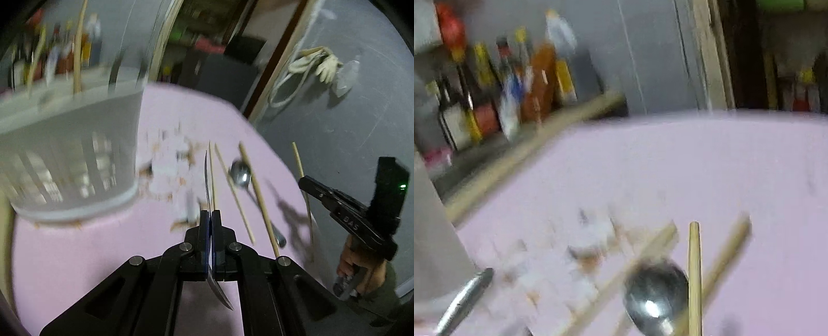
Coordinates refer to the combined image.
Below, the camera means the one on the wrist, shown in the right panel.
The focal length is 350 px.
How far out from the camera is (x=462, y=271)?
0.259m

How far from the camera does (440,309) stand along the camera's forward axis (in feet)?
0.822

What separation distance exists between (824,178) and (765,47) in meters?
1.773

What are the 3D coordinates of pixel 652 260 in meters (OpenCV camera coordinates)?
(0.022, 0.067, 0.249)

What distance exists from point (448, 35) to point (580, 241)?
0.938 metres

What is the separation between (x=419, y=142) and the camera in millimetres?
910

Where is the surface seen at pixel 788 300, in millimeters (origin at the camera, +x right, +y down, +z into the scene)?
(94, 73, 172)

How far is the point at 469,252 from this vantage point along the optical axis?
36.0 cm

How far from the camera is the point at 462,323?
0.249 meters

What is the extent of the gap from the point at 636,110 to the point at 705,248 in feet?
2.260

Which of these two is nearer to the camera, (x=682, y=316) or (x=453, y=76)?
(x=682, y=316)

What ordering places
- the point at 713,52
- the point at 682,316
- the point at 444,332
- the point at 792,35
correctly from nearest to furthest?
the point at 682,316, the point at 444,332, the point at 713,52, the point at 792,35

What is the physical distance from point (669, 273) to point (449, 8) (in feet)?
3.602

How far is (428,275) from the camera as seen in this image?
24.3 cm

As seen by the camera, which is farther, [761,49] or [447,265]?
[761,49]

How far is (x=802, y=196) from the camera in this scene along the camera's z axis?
0.855 ft

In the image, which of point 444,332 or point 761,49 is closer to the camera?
point 444,332

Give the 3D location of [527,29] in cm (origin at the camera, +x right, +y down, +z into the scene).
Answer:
(-27.1, -40.0, 91.5)

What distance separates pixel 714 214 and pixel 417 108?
3.159 ft

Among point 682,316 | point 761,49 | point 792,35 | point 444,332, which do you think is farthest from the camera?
point 792,35

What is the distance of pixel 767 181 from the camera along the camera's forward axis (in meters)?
0.298

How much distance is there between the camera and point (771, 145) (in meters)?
0.365

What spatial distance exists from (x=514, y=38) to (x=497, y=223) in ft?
2.370
